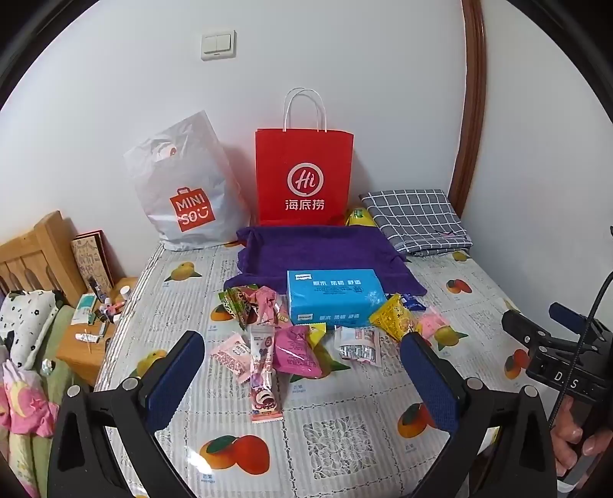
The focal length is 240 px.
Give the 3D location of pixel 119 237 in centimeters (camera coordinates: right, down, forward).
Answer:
(-63.0, -9.8, 62.7)

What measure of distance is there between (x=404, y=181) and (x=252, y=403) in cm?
74.0

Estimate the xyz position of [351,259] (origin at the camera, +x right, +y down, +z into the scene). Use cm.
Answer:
(11.1, -1.4, 53.6)

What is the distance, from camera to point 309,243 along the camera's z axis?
58.3 cm

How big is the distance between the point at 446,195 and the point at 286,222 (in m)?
0.617

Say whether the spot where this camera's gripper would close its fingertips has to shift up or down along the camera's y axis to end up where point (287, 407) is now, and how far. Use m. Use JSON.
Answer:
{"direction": "down", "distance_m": 0.146}

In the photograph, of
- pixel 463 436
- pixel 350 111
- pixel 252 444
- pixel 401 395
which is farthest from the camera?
pixel 350 111

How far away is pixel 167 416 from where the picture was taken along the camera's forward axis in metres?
0.064

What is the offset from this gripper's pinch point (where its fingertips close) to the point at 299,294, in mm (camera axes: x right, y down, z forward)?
(-5, 8, 227)

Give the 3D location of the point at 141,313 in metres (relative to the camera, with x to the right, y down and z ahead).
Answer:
(-0.309, 0.091, 0.368)

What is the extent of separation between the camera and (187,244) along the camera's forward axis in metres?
0.540

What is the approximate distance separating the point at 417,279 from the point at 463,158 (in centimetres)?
52.9

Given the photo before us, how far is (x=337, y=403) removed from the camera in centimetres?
26.8

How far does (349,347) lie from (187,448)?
267 mm

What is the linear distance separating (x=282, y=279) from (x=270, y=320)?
0.314 ft

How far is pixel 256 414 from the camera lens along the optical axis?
9.57 inches

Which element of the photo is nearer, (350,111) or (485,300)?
(485,300)

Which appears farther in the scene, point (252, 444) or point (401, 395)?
point (401, 395)

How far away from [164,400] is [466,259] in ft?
2.425

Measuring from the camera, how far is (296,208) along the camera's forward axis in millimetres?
573

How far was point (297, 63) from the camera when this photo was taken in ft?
1.429

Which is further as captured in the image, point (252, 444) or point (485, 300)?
point (485, 300)

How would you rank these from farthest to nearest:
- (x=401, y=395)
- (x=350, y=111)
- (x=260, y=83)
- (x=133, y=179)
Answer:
(x=350, y=111), (x=260, y=83), (x=133, y=179), (x=401, y=395)

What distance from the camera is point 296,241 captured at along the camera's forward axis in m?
0.585

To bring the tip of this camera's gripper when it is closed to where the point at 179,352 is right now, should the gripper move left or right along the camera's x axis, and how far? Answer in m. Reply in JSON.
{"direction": "left", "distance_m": 0.051}

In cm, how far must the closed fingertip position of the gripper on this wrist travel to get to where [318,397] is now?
20.1

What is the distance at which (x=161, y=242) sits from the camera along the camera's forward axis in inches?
21.63
